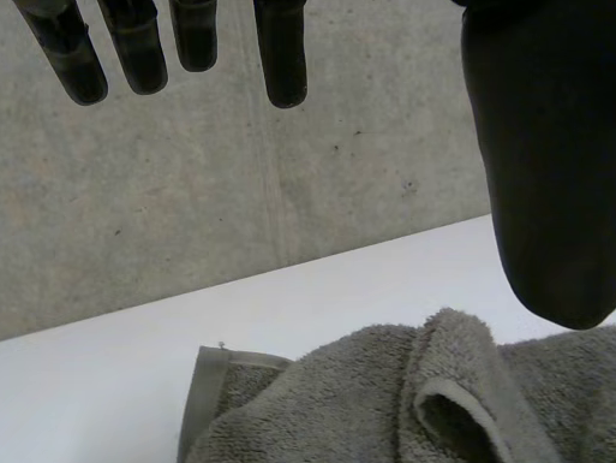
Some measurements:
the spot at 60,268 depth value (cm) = 56.6
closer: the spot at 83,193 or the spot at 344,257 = spot at 83,193
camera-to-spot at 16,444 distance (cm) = 37.0
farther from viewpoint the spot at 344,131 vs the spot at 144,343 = spot at 344,131
